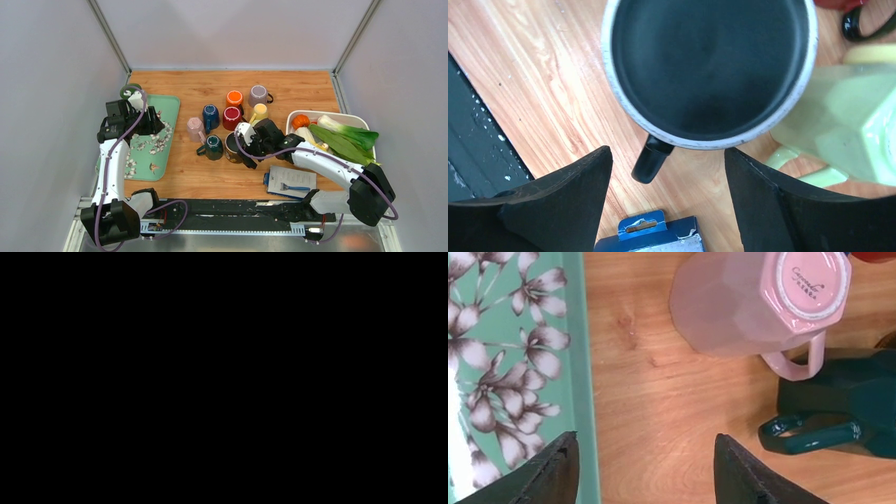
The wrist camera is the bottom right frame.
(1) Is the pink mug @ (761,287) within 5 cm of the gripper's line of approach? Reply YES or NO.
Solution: NO
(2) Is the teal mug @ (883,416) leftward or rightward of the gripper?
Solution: right
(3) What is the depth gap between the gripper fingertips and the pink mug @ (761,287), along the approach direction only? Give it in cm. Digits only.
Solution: 11.1
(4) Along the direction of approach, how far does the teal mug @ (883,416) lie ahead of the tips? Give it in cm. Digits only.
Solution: 8.0
